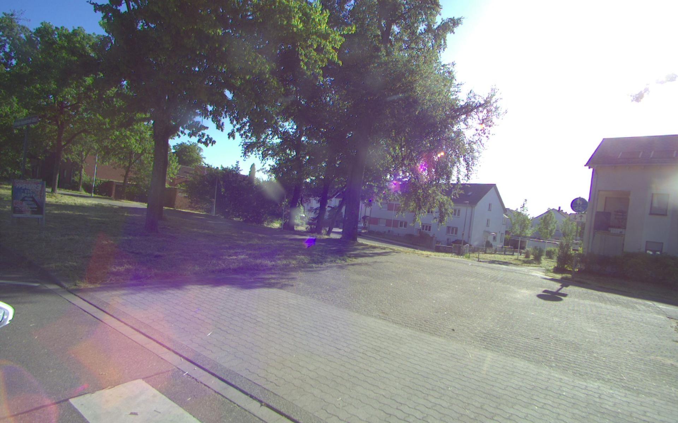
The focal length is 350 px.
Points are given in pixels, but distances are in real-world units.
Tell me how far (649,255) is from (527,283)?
1409 centimetres

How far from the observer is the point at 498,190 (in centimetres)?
5217

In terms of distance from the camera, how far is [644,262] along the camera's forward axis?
19430 mm

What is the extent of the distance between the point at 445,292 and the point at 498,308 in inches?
55.5

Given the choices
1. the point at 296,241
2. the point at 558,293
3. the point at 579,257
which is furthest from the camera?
the point at 579,257

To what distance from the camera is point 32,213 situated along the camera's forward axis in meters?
8.66

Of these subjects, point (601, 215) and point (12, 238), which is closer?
point (12, 238)

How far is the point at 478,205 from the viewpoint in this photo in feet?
161

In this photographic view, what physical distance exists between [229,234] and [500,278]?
10318 mm

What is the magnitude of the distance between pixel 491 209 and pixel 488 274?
4311 cm

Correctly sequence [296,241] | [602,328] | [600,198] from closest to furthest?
[602,328]
[296,241]
[600,198]

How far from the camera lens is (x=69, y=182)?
46559 mm

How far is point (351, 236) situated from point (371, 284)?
36.1ft

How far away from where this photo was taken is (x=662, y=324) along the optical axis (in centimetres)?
735

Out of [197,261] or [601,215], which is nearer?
[197,261]

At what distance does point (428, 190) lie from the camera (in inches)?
901

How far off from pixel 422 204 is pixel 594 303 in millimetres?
14854

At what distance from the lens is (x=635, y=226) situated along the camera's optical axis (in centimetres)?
2184

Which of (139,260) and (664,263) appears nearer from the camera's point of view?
(139,260)

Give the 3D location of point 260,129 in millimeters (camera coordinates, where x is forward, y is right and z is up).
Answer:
(9233, -2122, 2331)

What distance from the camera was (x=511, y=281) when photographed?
11.4 meters

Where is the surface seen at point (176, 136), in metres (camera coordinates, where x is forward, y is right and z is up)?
(12.37, -5.84, 2.88)

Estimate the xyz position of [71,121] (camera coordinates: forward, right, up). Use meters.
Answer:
(22.20, -17.13, 6.08)
